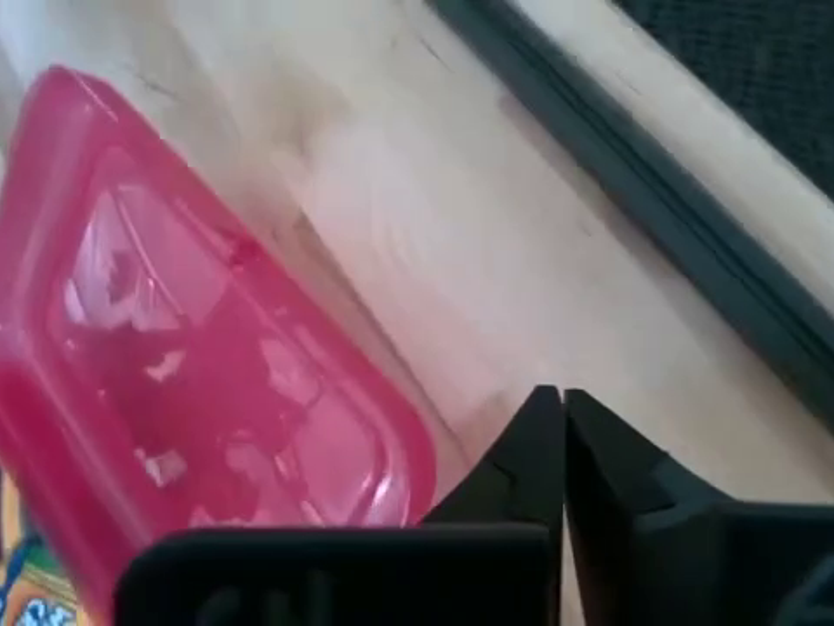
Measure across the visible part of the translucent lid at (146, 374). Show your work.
True span ≈ 12.9 cm
Endpoints: (24, 489), (270, 259)
Span in the image = √((270 − 24)² + (489 − 259)²) = 337 px
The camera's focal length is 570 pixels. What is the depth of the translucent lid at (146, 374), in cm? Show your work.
Depth = focal length × true span / span in the image = 570 × 12.9 / 337 = 21.8 cm
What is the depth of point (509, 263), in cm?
20.7
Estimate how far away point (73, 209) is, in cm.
22.9
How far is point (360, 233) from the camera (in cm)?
23.1
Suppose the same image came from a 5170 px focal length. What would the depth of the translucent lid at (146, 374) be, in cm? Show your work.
Depth = focal length × true span / span in the image = 5170 × 12.9 / 337 = 197.9 cm
